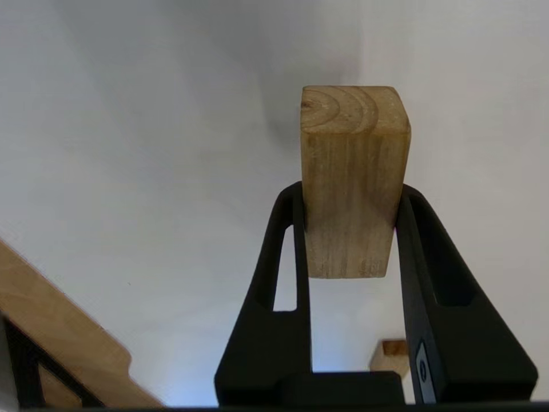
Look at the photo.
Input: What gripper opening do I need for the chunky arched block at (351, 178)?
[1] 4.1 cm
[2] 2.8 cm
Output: [2]
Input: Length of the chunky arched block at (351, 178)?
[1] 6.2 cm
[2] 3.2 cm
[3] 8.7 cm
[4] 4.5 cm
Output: [1]
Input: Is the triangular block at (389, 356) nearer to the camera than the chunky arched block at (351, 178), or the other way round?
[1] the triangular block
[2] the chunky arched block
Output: [2]
